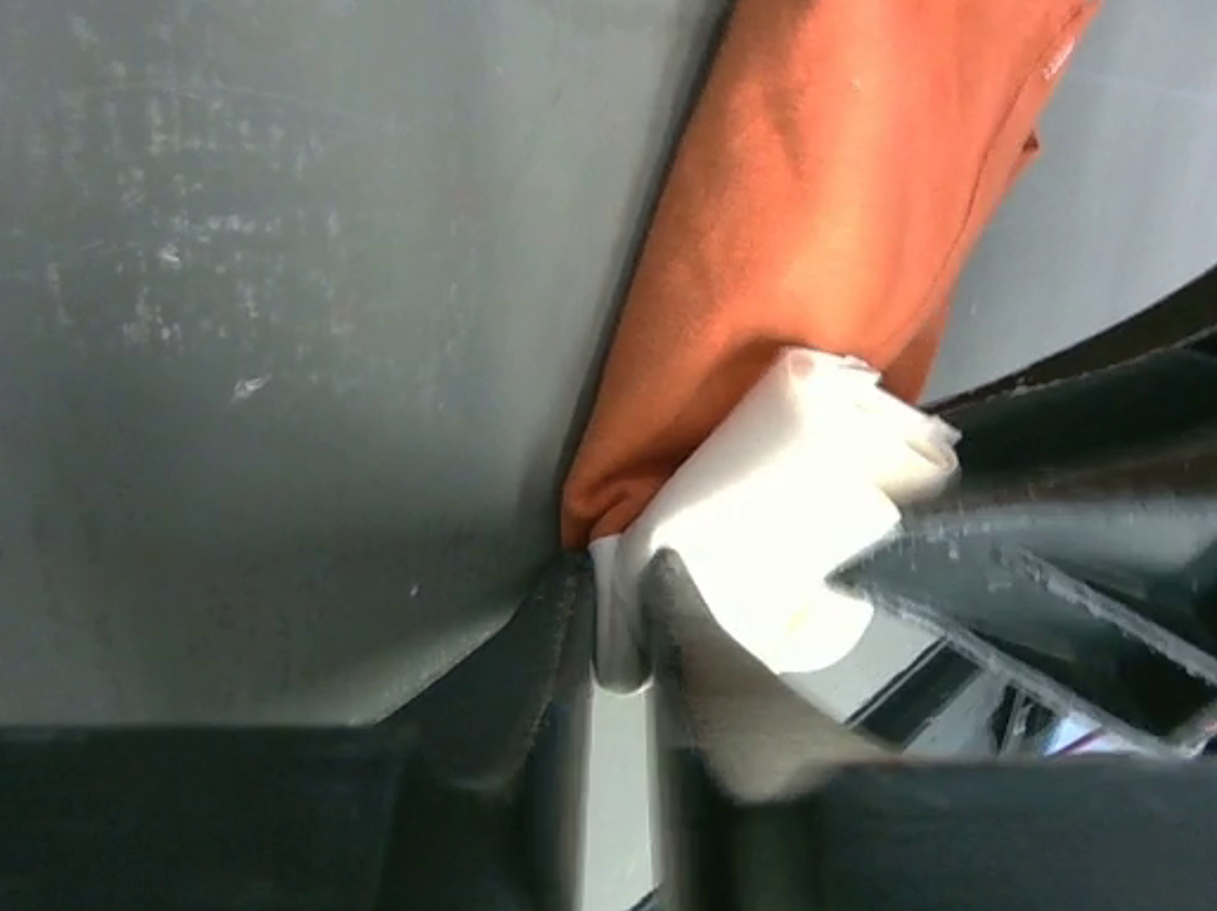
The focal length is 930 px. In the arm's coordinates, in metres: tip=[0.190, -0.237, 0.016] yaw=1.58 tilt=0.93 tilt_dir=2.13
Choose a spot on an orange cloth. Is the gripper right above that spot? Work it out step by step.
Orange cloth: pixel (908, 24)
Where the gripper would land: (580, 554)
Offset right in the image ≈ 0.051 m
Offset up in the image ≈ 0.080 m
Image right, in the arm's axes = (cos(yaw), sin(yaw)) = (cos(1.58), sin(1.58)) = (-0.009, 1.000)
Image up, in the arm's axes = (-sin(yaw), cos(yaw)) = (-1.000, -0.009)
Move = offset right · image right + offset up · image up = 0.051 · (-0.009, 1.000) + 0.080 · (-1.000, -0.009) = (-0.080, 0.050) m
New position = tip + move = (0.190, -0.237) + (-0.080, 0.050) = (0.110, -0.187) m
Distance to move = √((-0.080)² + 0.050²) = 0.094 m
Lined up (within 0.02 m)? 0.094 ≥ 0.02, so no
